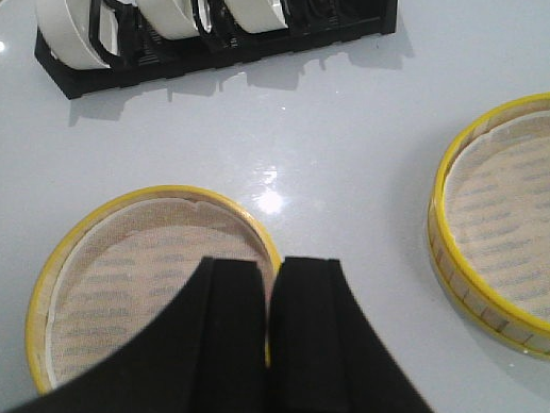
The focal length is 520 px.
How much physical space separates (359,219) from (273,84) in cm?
19.6

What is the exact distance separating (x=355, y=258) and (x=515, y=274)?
133 mm

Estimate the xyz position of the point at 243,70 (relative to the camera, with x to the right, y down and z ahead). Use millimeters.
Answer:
(-38, -161, 612)

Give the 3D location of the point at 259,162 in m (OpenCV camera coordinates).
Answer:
(-0.017, -0.047, 0.554)

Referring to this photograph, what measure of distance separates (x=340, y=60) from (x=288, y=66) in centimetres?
6.1

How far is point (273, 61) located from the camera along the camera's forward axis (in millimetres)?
612

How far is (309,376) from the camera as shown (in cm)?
7.9

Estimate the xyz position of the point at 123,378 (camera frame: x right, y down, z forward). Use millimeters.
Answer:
(-21, 23, 73)

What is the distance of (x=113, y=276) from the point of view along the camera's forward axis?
19.26 inches

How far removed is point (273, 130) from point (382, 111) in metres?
0.119

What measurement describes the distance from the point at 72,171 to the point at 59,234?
0.249ft

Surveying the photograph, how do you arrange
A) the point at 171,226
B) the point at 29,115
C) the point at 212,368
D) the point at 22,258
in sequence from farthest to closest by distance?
the point at 29,115
the point at 22,258
the point at 171,226
the point at 212,368

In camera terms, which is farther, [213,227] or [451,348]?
[213,227]

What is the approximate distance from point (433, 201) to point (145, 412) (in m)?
0.407

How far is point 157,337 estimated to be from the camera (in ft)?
0.272

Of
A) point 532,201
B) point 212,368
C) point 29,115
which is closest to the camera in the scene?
point 212,368

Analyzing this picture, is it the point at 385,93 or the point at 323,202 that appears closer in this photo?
the point at 323,202

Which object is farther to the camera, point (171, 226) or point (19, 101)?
point (19, 101)

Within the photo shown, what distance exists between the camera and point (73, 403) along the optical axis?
67 mm

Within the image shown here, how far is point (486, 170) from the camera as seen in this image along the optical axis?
0.475 metres

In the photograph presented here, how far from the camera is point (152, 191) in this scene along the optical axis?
1.590 ft

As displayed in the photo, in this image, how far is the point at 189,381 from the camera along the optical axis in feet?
0.238

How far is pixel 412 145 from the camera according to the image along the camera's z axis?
0.533 metres
